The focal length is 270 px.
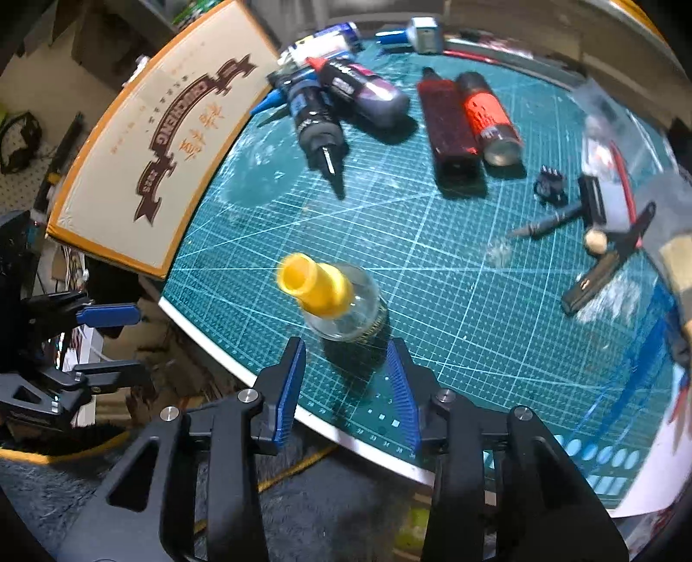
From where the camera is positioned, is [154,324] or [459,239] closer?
[459,239]

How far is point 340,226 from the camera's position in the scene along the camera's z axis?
201 mm

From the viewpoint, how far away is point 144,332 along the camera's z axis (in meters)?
1.014

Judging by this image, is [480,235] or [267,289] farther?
[267,289]

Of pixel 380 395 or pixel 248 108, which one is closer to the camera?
pixel 380 395

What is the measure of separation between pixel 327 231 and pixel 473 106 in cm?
15.7

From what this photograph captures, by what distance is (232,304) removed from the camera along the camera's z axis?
215 millimetres

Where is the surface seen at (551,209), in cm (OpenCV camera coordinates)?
(15.5, -5.1, 15.0)

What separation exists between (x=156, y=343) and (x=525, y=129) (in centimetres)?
151.9

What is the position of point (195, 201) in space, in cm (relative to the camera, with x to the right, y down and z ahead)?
(-16.7, -8.7, 25.9)

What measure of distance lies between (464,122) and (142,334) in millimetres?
1423

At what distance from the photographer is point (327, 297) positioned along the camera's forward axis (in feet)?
0.375

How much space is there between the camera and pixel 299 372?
4.11 inches

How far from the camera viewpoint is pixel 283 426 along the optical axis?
0.071m

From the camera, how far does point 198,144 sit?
0.236 m

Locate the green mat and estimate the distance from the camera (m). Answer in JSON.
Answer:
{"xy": [433, 260], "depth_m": 0.172}

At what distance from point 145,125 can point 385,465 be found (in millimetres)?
350

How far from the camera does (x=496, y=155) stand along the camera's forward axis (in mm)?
159
